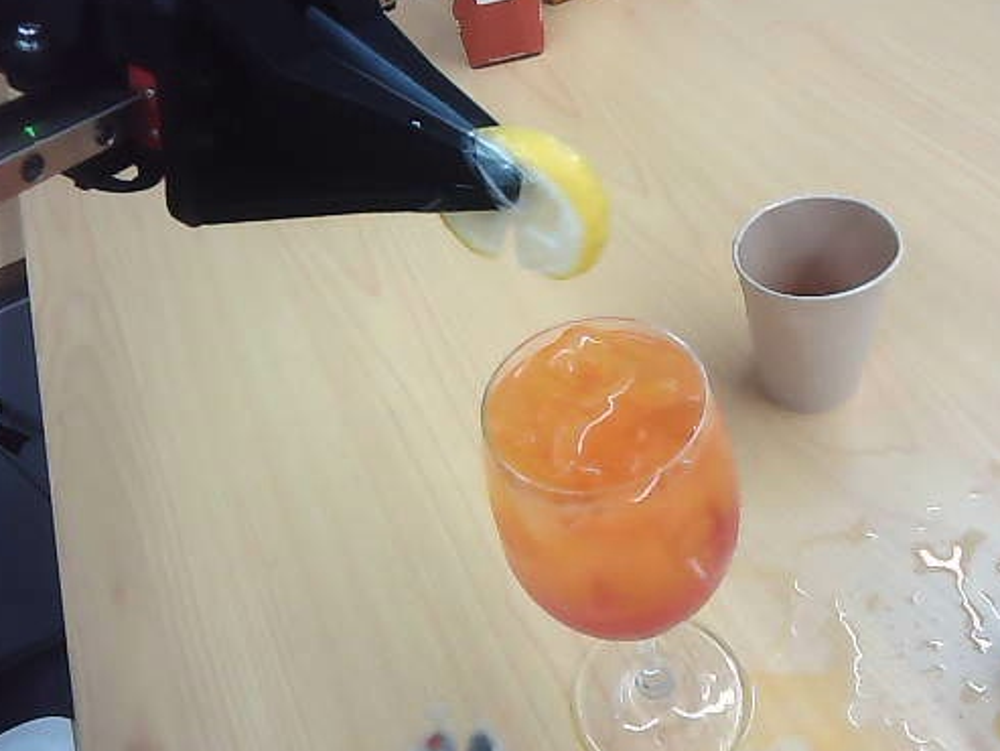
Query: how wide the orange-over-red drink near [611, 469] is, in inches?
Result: 2.7in.
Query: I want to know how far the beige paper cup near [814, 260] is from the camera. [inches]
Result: 18.7in.
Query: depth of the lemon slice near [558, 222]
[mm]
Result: 228mm.
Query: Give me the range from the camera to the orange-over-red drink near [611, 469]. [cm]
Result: 24.3cm.
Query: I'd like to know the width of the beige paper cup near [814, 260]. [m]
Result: 0.068m.
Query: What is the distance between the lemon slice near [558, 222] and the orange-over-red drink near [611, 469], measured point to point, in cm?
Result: 6.6cm.
